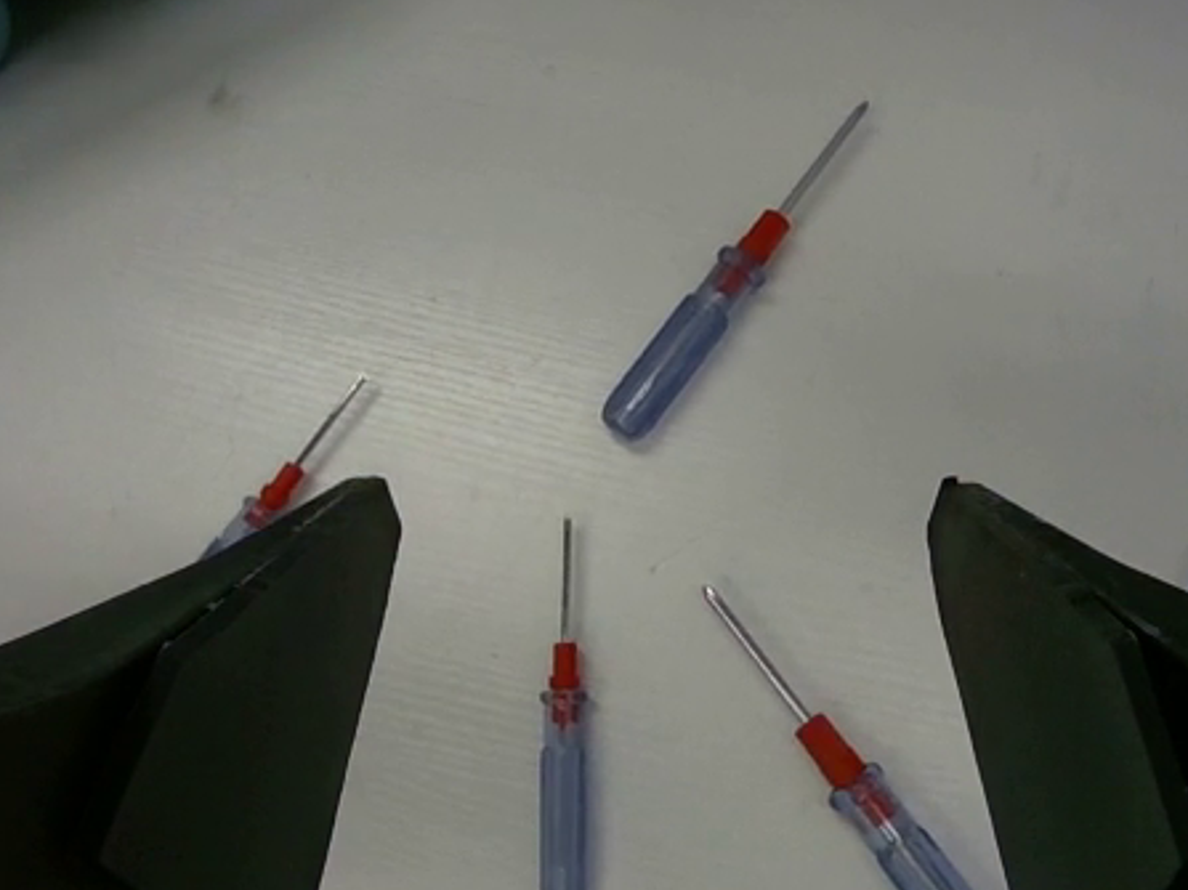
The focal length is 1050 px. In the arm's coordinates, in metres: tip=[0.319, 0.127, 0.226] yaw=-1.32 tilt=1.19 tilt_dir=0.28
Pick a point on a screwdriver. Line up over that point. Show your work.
Screwdriver: at (692, 333)
Going straight down, the gripper lands at: (705, 631)
Gap right in the picture ≈ -0.003 m
Gap up in the picture ≈ 0.104 m
Picture right, in the arm's axes = (cos(yaw), sin(yaw)) = (cos(-1.32), sin(-1.32)) = (0.248, -0.969)
Picture up, in the arm's axes = (-sin(yaw), cos(yaw)) = (0.969, 0.248)
Move = gap right × picture right + gap up × picture up = -0.003 × (0.248, -0.969) + 0.104 × (0.969, 0.248) = (0.100, 0.029) m
Goal = tip + move = (0.319, 0.127) + (0.100, 0.029) = (0.419, 0.156) m
Distance to move = √(0.100² + 0.029²) = 0.104 m
Lined up already (within 0.02 m)? 0.104 ≥ 0.02, so no
